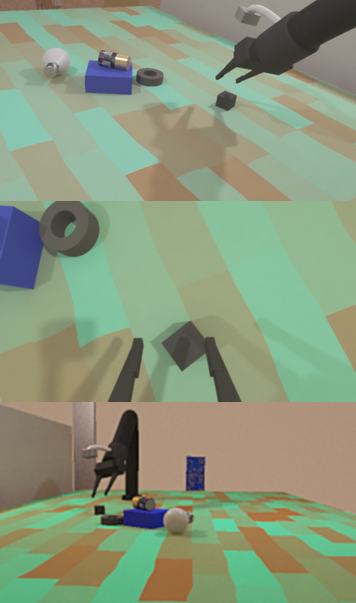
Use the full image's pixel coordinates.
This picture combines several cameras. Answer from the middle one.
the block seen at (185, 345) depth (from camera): 143 mm.
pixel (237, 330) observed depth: 162 mm.
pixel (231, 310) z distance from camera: 165 mm.
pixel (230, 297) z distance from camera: 166 mm.
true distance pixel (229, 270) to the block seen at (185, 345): 88 mm.
